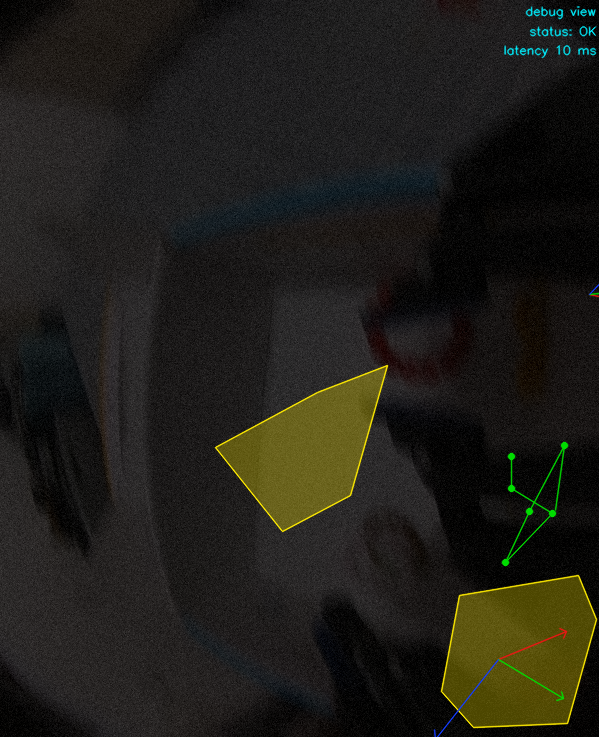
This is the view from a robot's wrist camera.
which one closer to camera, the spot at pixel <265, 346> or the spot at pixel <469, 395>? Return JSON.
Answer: {"result": "spot at pixel <469, 395>"}
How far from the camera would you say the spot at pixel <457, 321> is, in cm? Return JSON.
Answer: {"result_cm": 16.4}
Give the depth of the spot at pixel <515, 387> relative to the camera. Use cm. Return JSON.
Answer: {"result_cm": 14.7}
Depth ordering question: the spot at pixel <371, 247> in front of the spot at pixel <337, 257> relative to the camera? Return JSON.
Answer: {"result": true}
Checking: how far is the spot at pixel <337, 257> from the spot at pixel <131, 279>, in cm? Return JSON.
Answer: {"result_cm": 28.1}
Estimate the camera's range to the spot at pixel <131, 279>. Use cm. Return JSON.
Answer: {"result_cm": 31.1}
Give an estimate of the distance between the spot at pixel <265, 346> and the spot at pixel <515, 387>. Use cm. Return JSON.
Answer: {"result_cm": 20.2}
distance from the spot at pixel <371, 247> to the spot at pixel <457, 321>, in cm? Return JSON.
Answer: {"result_cm": 7.5}
